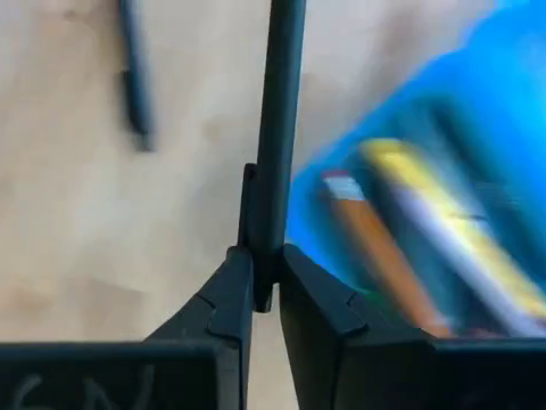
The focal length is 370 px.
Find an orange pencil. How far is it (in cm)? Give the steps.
Position in the image: (369, 232)
Edge pixels: (369, 267), (399, 248)
Apparent span = √((399 − 369)² + (267 − 248)²) = 36 px
Real span ≈ 2.0 cm
Depth = focal length × real span / apparent span = 370 × 2.0 / 36 = 20.6 cm
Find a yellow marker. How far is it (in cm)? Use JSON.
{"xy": [510, 294], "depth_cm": 19.8}
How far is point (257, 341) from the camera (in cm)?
18.9
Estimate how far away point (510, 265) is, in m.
0.20
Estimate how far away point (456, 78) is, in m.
0.20
